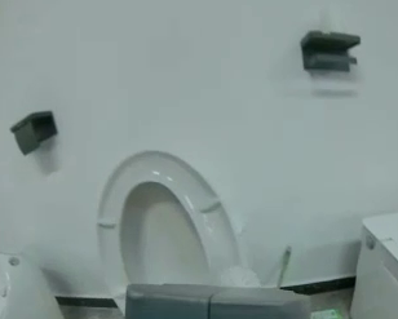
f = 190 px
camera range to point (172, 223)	44.9 centimeters
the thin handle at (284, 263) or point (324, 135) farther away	the thin handle at (284, 263)
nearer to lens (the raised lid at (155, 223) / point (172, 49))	the raised lid at (155, 223)
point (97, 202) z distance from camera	81.6 centimeters
